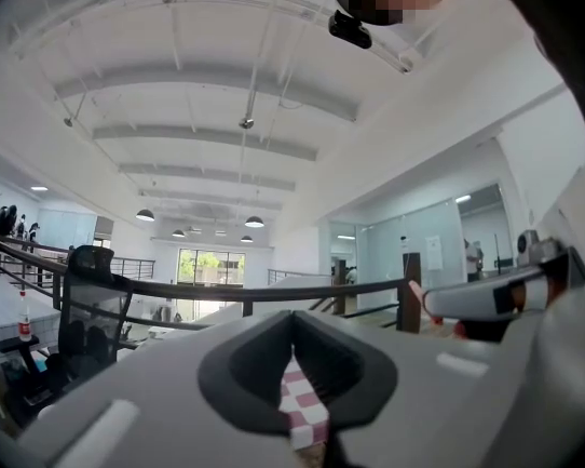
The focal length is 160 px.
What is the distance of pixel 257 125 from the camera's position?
2812mm

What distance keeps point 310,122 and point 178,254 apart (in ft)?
19.861

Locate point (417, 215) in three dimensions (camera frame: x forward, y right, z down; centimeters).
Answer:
(320.4, 284.6, -40.6)

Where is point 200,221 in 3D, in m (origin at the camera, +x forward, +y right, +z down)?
(5.787, -3.576, -0.494)

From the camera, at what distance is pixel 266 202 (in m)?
5.938

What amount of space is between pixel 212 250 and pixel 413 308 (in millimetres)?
6122

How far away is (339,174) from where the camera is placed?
9.535 feet

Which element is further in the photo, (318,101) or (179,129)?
(179,129)

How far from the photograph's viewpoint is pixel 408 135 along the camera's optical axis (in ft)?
5.099

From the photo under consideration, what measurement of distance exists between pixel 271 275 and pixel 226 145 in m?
4.627

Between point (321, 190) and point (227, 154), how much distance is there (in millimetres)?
2390

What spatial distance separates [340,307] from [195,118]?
4.374 meters

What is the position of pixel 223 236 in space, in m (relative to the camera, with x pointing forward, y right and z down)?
(5.999, -2.646, 0.090)

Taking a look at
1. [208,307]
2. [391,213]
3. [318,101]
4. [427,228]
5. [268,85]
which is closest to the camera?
[268,85]

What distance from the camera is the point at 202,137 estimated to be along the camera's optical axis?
109.87 inches

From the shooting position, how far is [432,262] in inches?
110.34

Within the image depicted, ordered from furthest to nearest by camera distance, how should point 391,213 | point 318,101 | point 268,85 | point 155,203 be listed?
point 155,203 → point 391,213 → point 318,101 → point 268,85

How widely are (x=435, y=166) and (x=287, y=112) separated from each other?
2462 millimetres

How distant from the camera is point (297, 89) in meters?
1.970

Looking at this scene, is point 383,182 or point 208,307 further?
point 208,307

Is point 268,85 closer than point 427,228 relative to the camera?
Yes

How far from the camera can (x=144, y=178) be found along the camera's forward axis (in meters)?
3.765

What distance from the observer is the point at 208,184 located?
4554mm
